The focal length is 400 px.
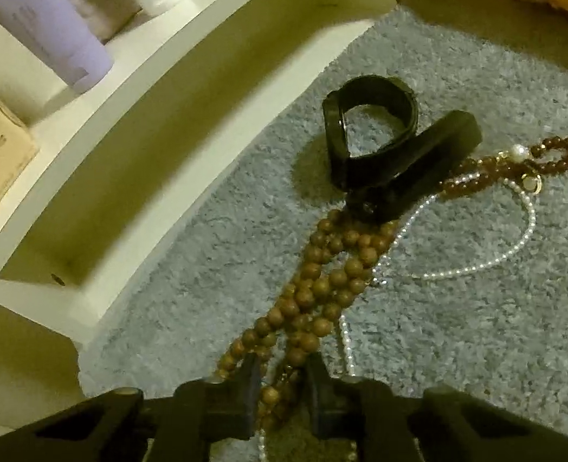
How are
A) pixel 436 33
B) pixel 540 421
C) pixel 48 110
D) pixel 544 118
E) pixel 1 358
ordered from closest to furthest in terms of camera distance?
pixel 540 421
pixel 544 118
pixel 48 110
pixel 436 33
pixel 1 358

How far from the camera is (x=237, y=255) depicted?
211 mm

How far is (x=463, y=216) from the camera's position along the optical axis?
0.172 m

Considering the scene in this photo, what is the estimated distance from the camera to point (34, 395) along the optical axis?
12.23 inches

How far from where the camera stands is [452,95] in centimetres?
21.2

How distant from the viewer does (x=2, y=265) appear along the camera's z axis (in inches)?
6.40

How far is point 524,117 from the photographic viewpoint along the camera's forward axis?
185mm

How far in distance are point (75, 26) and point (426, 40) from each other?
0.718 feet

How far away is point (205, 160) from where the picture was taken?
27.9 centimetres

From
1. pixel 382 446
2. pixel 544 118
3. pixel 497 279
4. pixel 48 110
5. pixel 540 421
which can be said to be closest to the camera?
pixel 382 446

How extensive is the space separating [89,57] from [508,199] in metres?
0.219

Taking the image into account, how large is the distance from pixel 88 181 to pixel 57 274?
75 mm

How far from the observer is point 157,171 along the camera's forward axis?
0.974 feet

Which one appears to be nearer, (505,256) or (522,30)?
(505,256)

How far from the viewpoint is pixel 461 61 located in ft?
0.734

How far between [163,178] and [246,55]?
12.6 centimetres

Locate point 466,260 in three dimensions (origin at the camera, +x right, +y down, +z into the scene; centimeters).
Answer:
(7.8, 1.1, 16.0)

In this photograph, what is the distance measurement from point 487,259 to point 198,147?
0.214 meters

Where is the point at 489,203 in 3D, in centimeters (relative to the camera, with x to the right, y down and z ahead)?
(9.5, -1.4, 17.0)

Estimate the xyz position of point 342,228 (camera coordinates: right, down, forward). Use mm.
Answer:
(27, -2, 184)

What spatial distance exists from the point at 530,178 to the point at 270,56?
0.768 feet

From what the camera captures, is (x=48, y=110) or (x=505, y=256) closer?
(x=505, y=256)

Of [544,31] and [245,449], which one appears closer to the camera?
[245,449]
